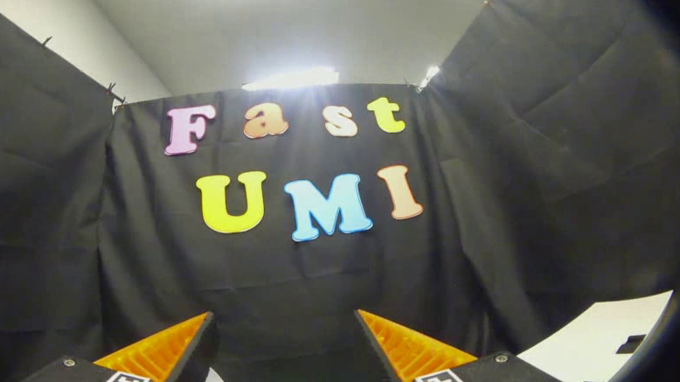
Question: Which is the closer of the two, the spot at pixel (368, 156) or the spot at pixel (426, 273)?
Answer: spot at pixel (426, 273)

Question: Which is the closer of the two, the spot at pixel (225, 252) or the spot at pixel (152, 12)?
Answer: spot at pixel (225, 252)

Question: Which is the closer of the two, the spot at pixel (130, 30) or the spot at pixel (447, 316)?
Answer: spot at pixel (447, 316)

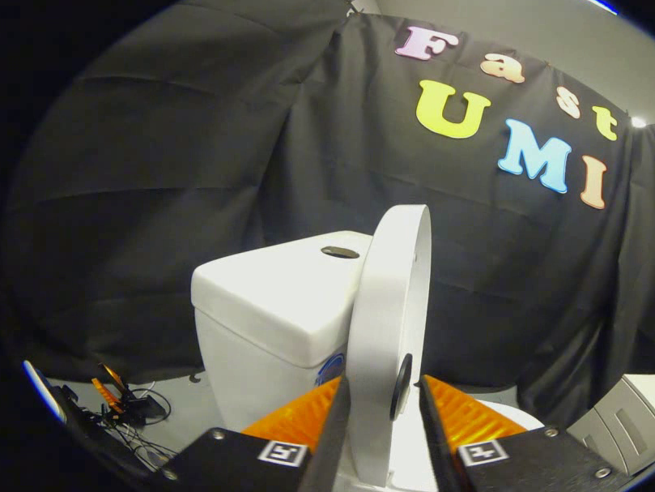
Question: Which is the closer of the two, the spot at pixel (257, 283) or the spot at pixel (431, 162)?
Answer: spot at pixel (257, 283)

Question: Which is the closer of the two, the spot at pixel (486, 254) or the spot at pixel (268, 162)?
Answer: spot at pixel (486, 254)

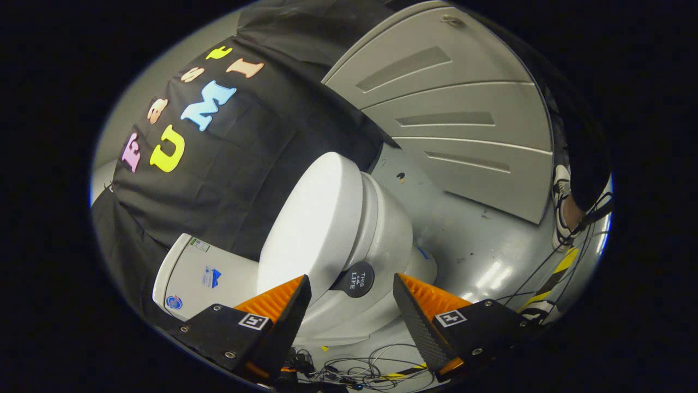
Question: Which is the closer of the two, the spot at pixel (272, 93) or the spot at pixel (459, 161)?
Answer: spot at pixel (459, 161)

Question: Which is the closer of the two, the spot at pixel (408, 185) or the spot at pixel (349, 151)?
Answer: spot at pixel (408, 185)

